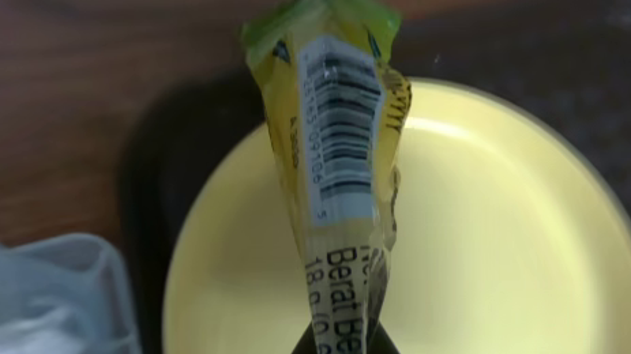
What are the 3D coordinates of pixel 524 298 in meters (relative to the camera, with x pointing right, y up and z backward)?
(0.088, -0.052, -0.182)

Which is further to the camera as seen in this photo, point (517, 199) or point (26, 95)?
point (26, 95)

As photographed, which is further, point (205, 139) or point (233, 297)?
point (205, 139)

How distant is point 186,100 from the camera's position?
21.7 centimetres

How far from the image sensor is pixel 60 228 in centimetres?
19.9

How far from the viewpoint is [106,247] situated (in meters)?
0.19

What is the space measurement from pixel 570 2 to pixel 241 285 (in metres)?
0.22

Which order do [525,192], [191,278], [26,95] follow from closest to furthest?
[191,278] → [525,192] → [26,95]

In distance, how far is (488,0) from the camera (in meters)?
0.24

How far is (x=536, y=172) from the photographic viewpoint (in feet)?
0.62

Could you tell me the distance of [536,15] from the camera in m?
0.23

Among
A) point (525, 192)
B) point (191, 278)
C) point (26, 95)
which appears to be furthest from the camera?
point (26, 95)

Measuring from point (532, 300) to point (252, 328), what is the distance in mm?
117

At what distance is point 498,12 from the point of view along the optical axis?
232 mm

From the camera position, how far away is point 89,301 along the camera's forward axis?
0.18 meters

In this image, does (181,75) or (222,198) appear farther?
(181,75)

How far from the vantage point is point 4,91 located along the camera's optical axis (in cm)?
22.3

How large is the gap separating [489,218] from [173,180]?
0.14 meters

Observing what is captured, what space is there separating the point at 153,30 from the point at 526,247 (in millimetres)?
211

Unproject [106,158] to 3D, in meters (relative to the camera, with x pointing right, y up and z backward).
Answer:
(-0.096, 0.008, -0.210)

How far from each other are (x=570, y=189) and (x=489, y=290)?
0.182 feet

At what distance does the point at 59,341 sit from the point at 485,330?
0.17 m

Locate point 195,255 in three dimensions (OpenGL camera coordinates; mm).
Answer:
(-46, -30, -173)
